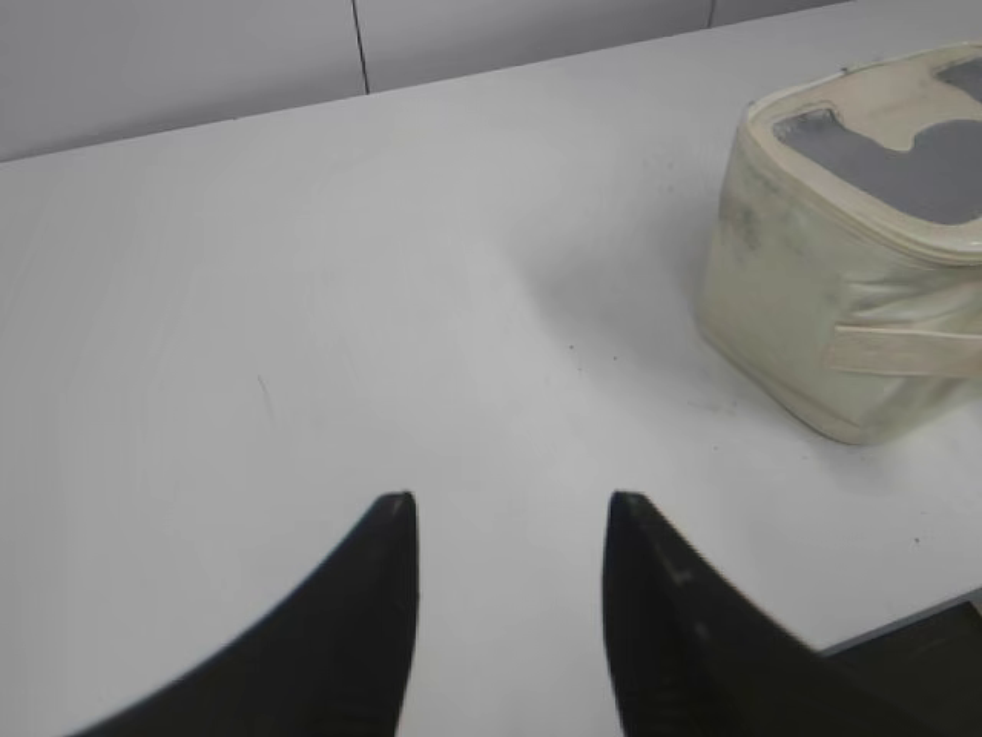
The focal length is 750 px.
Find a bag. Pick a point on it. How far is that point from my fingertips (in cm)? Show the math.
Where the fingertips would meet: pixel (505, 542), depth ≈ 12.0 cm
Bag: pixel (844, 260), depth ≈ 34.5 cm
Ahead = object depth − fingertip depth = 34.5 − 12.0 = 22.5 cm
Right of the fingertips ≈ 15.8 cm
Down from the fingertips ≈ -6.9 cm
Total distance = √(ahead² + right² + down²) = √(22.5² + 15.8² + (-6.9)²) = 28.3 cm
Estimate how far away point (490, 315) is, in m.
0.499
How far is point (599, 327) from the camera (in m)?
0.489
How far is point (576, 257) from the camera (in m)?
0.536
